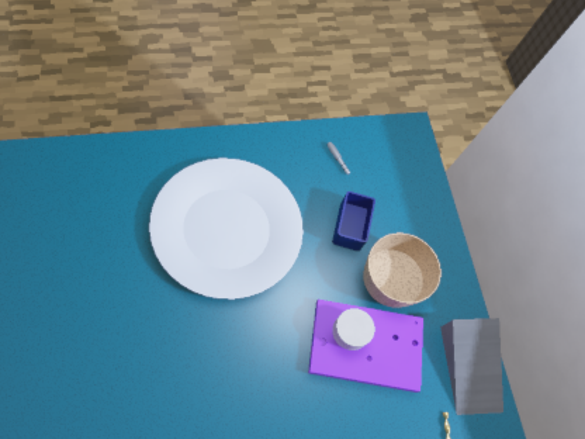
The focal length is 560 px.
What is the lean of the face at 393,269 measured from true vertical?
90°
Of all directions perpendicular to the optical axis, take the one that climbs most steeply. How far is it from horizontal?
27°
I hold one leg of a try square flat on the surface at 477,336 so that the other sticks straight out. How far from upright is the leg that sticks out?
19°
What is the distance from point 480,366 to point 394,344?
11.9 centimeters
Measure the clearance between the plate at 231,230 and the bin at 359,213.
4.7 centimeters
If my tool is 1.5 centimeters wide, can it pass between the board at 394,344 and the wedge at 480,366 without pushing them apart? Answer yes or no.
yes
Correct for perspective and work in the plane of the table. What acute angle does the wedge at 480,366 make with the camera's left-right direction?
85°
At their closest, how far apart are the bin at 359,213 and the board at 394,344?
8.8 centimeters
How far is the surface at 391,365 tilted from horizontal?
0°
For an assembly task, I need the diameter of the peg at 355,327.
5.1 centimeters
